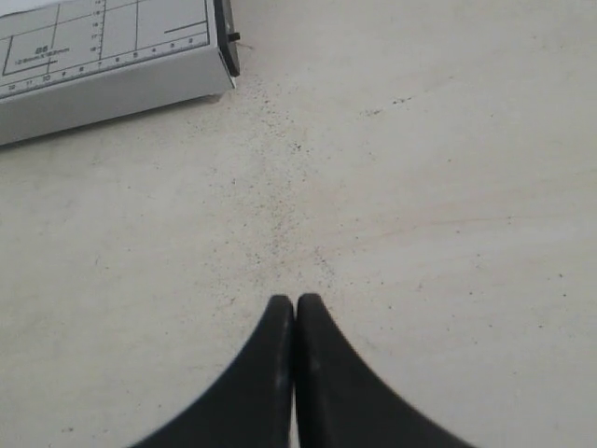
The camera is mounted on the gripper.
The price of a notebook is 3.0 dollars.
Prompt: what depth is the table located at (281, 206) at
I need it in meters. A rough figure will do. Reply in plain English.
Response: In camera coordinates, the table located at (281, 206) has a depth of 0.22 metres.

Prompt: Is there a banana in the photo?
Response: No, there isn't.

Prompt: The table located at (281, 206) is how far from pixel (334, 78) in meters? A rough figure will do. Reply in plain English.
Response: Measured point to point, pixel (334, 78) and the table located at (281, 206) are 0.08 metres apart.

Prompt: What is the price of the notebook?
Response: The notebook's price is 3.0 dollars.

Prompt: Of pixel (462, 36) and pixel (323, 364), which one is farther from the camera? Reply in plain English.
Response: Of pixel (323, 364) and pixel (462, 36), the more distant from the viewpoint is pixel (462, 36).

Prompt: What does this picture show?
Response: It shows a pale, speckled surface with part of a grey, box-like object at the upper left and dark gripper fingers at the bottom.

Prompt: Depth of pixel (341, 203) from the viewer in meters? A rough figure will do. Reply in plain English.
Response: Pixel (341, 203) has a depth from the camera of 0.22 metres.

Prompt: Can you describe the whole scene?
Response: A pale, wood-like surface scattered with small dark specks fills most of the view. Part of a grey, box-like object with dark lines on its top sits in the upper left corner. Two dark gripper fingers point in from the bottom edge, close together.

